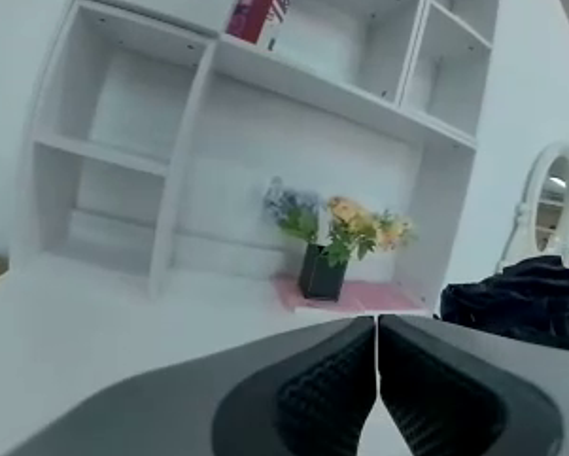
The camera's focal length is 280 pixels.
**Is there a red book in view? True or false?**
True.

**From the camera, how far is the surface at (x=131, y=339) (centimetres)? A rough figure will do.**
44 cm.

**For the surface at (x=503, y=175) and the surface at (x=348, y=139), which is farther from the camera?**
The surface at (x=503, y=175).

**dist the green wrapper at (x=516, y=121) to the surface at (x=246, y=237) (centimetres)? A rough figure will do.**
I don't see a green wrapper.

